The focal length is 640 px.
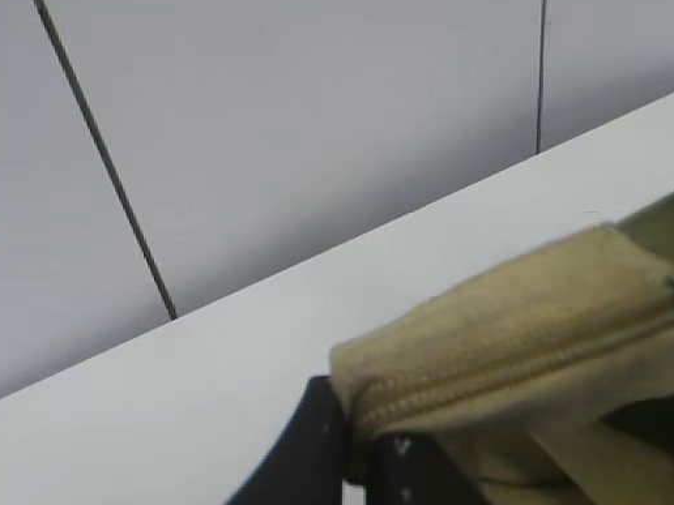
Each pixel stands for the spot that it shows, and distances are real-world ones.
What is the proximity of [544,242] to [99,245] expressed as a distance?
314 mm

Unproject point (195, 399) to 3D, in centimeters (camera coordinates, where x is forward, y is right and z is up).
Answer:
(40.2, -8.8, -9.2)

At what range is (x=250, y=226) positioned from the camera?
49.1 cm

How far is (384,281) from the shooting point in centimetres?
46.5

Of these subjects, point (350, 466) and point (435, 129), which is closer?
point (350, 466)

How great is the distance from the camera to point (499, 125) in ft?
1.897

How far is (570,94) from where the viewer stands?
0.602 meters

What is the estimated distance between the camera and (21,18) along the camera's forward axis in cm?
34.9

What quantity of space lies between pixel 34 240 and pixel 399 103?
0.282 metres

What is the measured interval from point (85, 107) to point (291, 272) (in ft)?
0.605

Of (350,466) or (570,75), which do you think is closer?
(350,466)

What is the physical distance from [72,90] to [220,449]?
0.225m

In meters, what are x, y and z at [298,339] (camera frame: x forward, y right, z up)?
(0.430, -0.026, -0.059)

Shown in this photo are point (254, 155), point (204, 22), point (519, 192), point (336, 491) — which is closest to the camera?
point (336, 491)

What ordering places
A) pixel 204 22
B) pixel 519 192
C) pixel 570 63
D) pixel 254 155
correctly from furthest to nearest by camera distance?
1. pixel 570 63
2. pixel 519 192
3. pixel 254 155
4. pixel 204 22

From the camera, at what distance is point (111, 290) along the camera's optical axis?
1.488 ft

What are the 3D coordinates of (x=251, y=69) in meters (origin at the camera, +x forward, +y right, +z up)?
(0.431, -0.057, 0.122)

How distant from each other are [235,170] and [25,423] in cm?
21.4

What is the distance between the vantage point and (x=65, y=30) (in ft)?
1.191

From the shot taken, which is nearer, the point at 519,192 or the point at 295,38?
the point at 295,38

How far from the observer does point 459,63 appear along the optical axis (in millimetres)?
519

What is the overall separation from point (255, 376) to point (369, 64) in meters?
0.241

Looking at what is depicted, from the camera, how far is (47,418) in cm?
40.8
